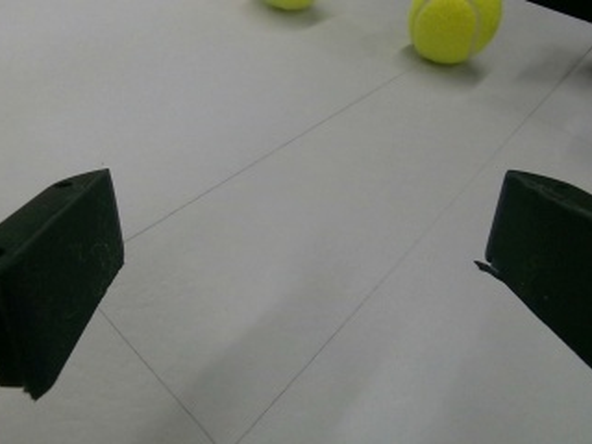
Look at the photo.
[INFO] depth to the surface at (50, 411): 12.3 cm
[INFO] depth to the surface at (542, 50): 38.7 cm
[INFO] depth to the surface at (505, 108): 30.4 cm
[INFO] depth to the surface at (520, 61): 36.3 cm
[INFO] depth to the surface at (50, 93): 23.0 cm
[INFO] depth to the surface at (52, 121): 21.4 cm
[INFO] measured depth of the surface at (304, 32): 33.7 cm
